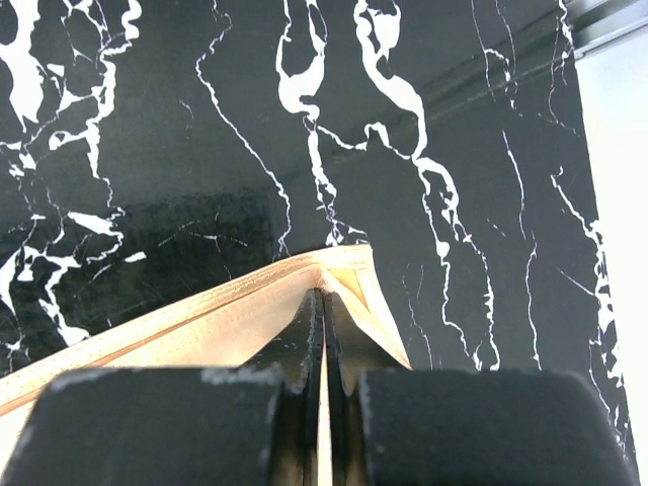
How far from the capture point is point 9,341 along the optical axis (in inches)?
4.60

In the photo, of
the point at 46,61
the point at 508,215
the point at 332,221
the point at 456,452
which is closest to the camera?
the point at 456,452

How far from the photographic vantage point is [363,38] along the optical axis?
0.533 feet

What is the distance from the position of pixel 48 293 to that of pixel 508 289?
0.191m

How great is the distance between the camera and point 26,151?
0.387 ft

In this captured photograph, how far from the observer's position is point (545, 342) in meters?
0.206

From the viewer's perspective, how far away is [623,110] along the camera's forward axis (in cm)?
23.9

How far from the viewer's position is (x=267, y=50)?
14.6 cm

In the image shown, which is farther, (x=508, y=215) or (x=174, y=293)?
(x=508, y=215)

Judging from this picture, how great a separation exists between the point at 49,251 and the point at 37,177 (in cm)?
2.3

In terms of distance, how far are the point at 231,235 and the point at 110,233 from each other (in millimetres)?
39

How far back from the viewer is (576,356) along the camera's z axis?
21.6 cm

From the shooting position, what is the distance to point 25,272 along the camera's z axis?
0.388ft

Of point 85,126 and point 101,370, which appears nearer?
point 101,370

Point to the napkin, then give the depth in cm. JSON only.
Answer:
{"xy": [203, 323], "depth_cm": 14.3}

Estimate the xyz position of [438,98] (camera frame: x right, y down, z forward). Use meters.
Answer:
(0.050, -0.067, 0.178)

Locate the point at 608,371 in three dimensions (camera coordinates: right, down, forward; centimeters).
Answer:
(16.2, 7.2, 22.7)

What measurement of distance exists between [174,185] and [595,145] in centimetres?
24.9
